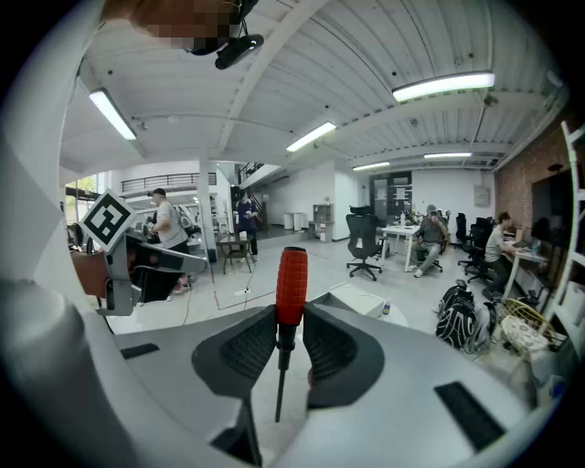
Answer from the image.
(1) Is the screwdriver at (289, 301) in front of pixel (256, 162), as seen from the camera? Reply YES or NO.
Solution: YES
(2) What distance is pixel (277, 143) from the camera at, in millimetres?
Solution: Somewhere near 2949 millimetres.
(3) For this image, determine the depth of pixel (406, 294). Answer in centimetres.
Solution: Its depth is about 143.9 centimetres.
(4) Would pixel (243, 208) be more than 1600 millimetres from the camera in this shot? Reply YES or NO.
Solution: YES
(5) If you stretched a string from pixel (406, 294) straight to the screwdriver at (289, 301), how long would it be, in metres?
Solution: I get 2.142 metres.
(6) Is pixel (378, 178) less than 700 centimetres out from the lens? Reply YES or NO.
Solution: YES
